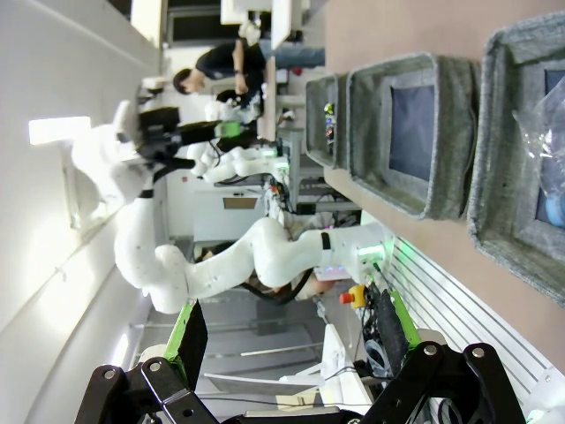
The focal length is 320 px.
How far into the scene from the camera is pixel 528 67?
24.0cm

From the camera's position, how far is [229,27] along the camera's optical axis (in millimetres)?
5162

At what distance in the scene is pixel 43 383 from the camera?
1.551 m

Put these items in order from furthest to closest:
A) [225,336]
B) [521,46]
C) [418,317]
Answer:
[225,336], [418,317], [521,46]

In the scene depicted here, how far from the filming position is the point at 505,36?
0.215 m

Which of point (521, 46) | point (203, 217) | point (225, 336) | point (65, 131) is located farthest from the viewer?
point (203, 217)

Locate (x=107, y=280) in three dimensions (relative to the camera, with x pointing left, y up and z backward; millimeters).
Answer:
(1799, -623, -2976)

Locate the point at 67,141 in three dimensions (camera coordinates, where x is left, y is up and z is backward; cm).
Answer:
(183.5, 67.5, -229.6)

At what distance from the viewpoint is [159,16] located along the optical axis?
4.511 metres

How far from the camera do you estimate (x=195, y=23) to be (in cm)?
504.8

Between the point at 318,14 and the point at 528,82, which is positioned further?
the point at 318,14

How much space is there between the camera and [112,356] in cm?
276.6

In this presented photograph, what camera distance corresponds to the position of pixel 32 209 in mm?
1766

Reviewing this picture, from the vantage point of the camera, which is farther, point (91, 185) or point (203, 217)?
point (203, 217)

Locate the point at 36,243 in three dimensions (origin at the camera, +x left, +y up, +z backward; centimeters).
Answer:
(170.5, -16.1, -179.2)

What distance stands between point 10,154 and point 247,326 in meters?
3.453

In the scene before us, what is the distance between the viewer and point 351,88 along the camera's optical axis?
58.0 cm

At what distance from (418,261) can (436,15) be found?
579 millimetres

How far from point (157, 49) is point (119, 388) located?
6356mm

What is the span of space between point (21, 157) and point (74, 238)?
93.2 cm

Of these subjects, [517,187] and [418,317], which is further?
[418,317]

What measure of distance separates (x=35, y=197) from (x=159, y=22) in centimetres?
428.8

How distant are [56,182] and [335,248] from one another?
2.298m
